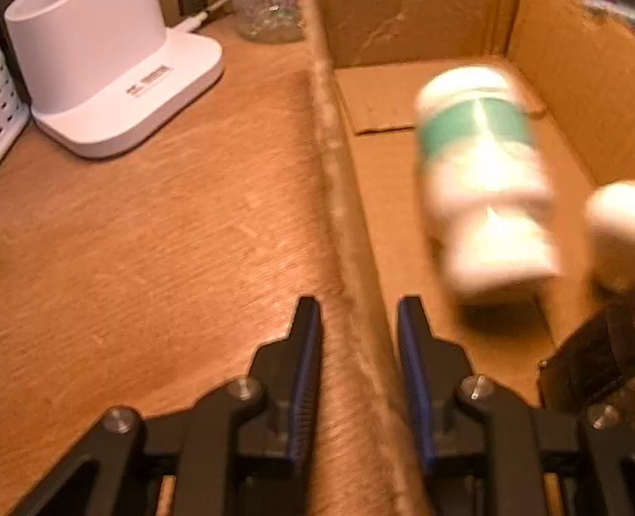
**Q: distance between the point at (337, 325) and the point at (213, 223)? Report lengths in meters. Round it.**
Around 0.06 m

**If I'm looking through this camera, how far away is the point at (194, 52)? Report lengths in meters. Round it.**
Around 0.20 m

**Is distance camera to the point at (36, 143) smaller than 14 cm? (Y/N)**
N

